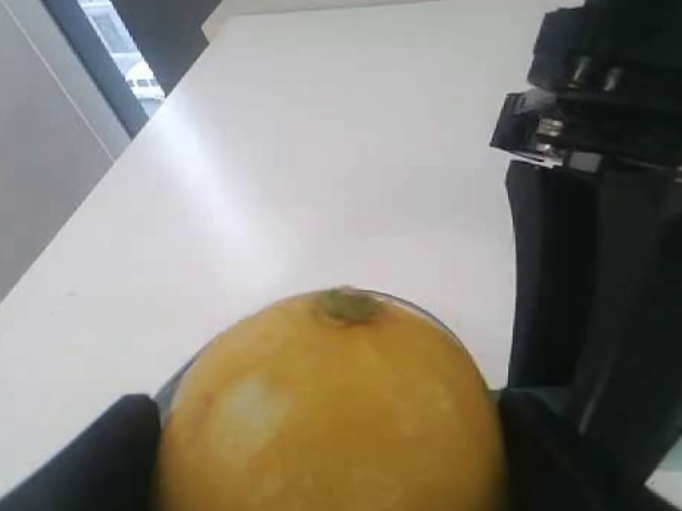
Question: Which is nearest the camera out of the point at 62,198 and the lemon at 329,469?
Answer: The lemon at 329,469.

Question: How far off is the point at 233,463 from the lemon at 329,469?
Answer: 0.012m.

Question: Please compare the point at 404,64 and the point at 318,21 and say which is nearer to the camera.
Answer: The point at 404,64.

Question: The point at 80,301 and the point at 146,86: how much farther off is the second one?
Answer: 0.529m.

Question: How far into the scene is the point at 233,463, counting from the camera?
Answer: 0.088m.

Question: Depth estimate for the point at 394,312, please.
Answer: 0.102m.

